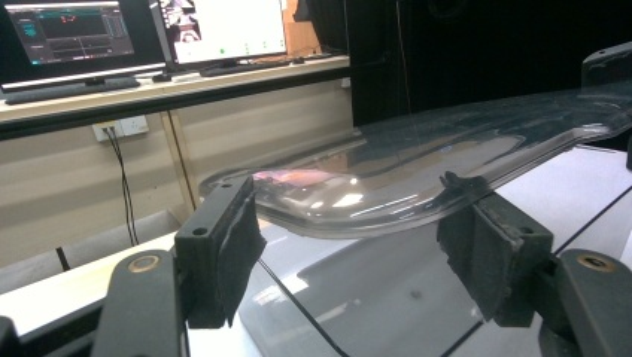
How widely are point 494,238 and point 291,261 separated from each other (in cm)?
23.0

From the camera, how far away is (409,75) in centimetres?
138.0

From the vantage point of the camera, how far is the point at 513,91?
3.835 ft

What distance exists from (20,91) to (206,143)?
0.733m

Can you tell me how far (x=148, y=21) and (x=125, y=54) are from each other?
0.176 metres

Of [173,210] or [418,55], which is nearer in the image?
[418,55]

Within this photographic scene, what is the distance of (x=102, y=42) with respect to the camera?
1.356m

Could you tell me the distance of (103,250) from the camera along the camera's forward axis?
5.086 ft

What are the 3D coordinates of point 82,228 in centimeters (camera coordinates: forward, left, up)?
(119.3, 86.6, -18.7)

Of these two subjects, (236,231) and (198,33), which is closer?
(236,231)

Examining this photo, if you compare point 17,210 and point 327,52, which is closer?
point 17,210

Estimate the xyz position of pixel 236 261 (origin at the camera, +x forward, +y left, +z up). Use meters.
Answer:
(0.081, 0.020, -0.021)

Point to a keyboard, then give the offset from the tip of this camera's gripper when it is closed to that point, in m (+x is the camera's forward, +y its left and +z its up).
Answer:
(70,88), offset (1.199, 1.012, 0.375)

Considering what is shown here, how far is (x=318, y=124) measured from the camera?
1.721 m

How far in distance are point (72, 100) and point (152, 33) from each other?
1.687 ft

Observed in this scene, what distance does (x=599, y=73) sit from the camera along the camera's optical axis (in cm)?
20.5

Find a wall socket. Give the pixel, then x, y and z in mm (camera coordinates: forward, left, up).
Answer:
(121, 128), at (1164, 702, 180)

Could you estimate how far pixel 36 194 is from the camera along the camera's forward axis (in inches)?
42.83

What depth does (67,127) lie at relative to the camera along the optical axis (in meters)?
0.806
